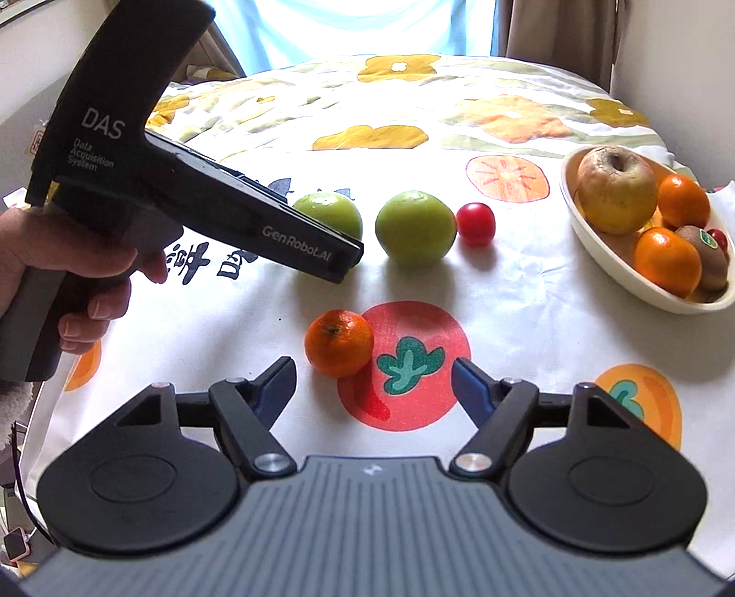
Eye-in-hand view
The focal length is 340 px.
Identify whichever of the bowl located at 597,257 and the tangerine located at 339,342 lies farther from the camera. the bowl
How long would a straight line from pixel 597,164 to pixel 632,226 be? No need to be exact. 5 cm
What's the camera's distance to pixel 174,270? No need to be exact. 27 cm
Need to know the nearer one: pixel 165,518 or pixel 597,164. pixel 165,518
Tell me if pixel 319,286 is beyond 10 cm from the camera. yes
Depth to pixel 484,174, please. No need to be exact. 30 cm
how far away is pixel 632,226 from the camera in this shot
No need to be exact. 20 cm
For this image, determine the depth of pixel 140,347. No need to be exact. 22 cm
